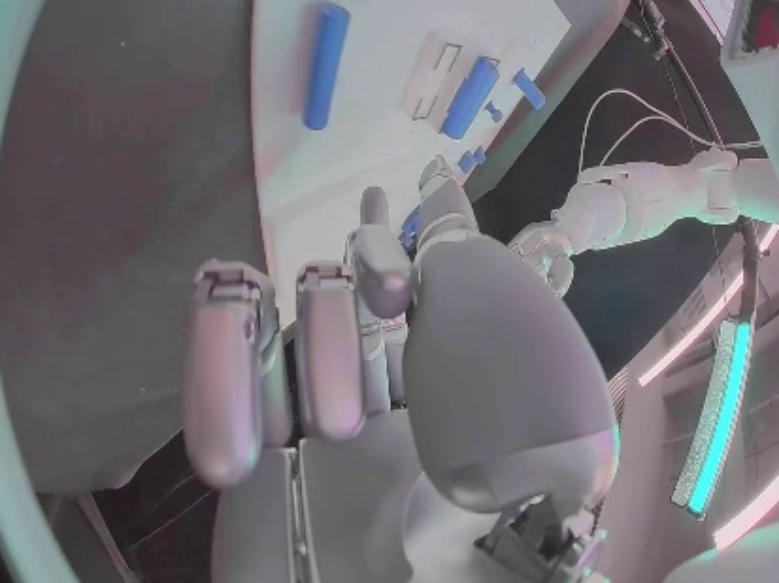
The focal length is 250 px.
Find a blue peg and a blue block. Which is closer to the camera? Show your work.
Blue peg: at (327, 61), depth ≈ 9.2 cm
Blue block: at (470, 95), depth ≈ 18.3 cm
Compare the depths: 9.2 < 18.3
Closer: blue peg
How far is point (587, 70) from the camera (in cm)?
58.1
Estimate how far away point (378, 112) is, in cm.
16.5
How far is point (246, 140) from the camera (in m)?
0.106
